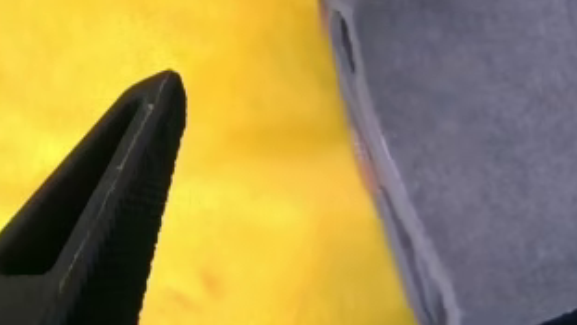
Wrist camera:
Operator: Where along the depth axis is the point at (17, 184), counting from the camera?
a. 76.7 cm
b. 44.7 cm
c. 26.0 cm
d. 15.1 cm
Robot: c.
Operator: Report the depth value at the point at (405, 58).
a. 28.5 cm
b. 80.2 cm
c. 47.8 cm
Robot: a.
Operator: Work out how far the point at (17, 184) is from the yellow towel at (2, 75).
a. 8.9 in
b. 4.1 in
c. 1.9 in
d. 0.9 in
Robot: c.
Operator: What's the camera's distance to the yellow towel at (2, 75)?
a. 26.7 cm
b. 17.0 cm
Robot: a.
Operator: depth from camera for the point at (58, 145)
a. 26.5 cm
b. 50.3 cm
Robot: a.
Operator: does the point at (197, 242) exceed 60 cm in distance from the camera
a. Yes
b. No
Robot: b.
